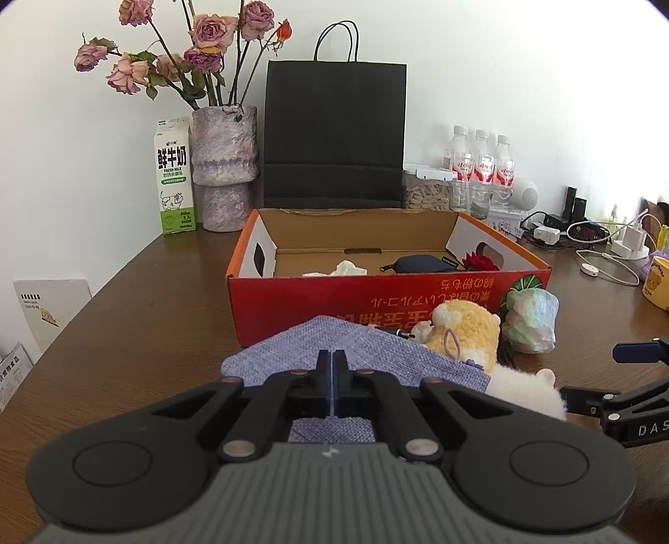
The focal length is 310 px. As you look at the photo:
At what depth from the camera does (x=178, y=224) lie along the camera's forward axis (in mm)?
572

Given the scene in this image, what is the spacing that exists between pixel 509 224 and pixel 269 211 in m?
0.484

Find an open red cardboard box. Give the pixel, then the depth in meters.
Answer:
(376, 301), 0.267 meters

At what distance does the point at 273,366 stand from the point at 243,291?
0.272 ft

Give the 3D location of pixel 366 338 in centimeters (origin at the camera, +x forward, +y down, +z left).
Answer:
(20.3, 3.8, -2.3)

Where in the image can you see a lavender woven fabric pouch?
[355, 355]

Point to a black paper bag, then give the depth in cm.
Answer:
[334,133], 51.4 cm

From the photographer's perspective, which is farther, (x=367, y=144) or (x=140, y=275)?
(x=367, y=144)

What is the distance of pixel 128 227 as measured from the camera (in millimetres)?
656

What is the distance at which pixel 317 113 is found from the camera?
0.499 metres

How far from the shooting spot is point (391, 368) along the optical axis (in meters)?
0.177

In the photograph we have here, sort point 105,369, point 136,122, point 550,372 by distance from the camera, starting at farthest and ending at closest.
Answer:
point 136,122 > point 105,369 > point 550,372

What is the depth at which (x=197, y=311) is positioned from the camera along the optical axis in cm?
32.7

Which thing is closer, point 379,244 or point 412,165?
point 379,244

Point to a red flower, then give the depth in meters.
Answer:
[479,261], 0.357 meters

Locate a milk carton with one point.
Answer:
(175,175)

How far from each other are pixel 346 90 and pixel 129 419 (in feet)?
1.862

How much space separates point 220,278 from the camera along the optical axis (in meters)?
0.400

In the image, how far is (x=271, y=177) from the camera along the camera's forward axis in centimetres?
54.0

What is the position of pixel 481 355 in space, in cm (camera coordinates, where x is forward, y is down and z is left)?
(18.2, 4.8, -9.7)

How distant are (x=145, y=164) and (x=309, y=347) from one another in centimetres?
65.3

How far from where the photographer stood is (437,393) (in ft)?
0.269

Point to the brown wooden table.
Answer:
(137, 334)
